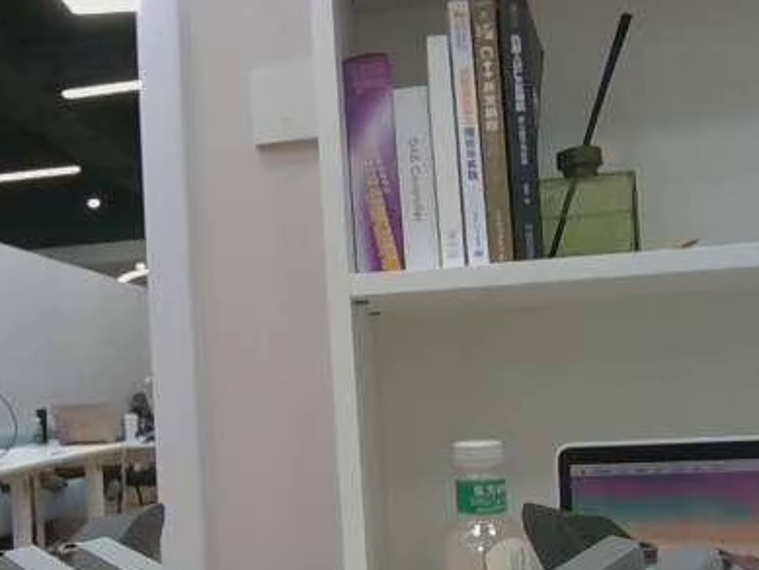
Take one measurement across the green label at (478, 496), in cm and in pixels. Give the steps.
Actual span ≈ 3.9 cm
Edges: (457, 496), (506, 496)
Span in the image = 506 − 457 = 49 px
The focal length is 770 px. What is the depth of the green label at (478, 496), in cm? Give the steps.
Depth = focal length × actual span ÷ span in the image = 770 × 3.9 ÷ 49 = 61.3 cm
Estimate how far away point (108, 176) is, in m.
7.151
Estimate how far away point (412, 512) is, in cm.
84.0
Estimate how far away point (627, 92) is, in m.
0.816
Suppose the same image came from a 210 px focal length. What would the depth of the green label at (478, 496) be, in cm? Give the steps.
Depth = focal length × actual span ÷ span in the image = 210 × 3.9 ÷ 49 = 16.7 cm
